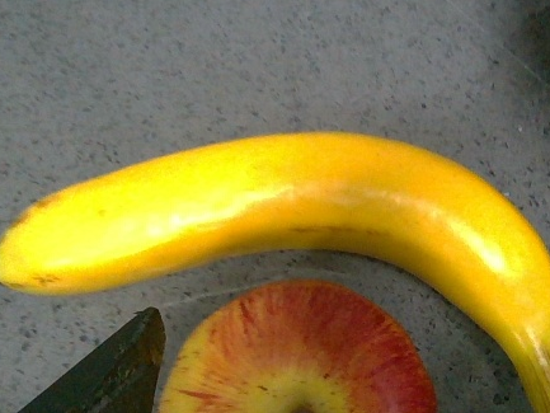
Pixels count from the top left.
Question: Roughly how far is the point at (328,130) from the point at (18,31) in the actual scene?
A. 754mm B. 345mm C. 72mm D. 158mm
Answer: D. 158mm

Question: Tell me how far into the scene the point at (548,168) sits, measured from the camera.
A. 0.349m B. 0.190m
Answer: B. 0.190m

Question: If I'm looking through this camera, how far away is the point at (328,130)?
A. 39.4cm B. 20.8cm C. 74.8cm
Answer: B. 20.8cm

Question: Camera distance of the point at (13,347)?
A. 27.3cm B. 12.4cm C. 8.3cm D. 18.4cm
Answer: D. 18.4cm

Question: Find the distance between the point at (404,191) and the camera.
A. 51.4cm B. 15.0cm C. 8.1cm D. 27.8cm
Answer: B. 15.0cm

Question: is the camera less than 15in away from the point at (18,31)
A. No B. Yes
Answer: B. Yes

